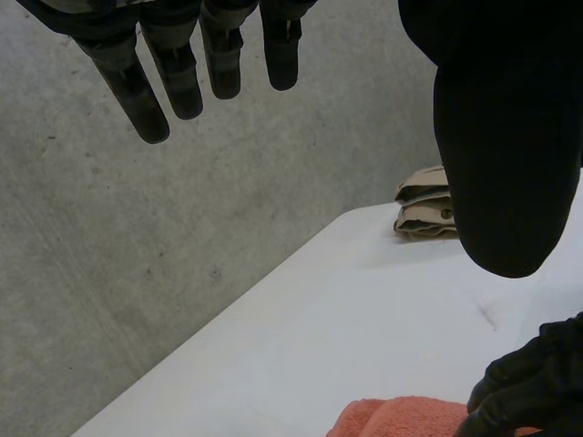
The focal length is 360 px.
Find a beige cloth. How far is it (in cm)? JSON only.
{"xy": [425, 214], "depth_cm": 58.9}
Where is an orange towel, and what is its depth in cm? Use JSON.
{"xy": [414, 416], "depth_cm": 26.4}
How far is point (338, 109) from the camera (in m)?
1.056
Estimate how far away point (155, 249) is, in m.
0.668
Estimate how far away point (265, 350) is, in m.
0.519
